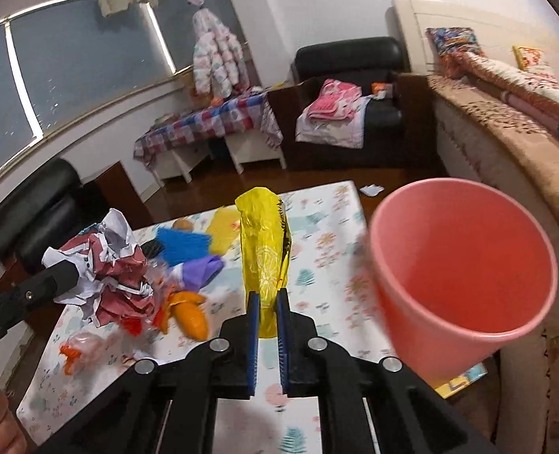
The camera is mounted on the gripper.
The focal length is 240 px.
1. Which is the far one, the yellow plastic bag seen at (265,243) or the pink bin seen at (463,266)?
the pink bin
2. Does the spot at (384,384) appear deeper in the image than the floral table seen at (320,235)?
no
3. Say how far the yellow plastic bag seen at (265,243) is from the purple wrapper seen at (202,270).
I'd say 15.2 cm.
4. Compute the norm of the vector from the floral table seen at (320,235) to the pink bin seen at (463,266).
They're about 23.5 cm apart.
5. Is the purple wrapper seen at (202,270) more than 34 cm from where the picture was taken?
no
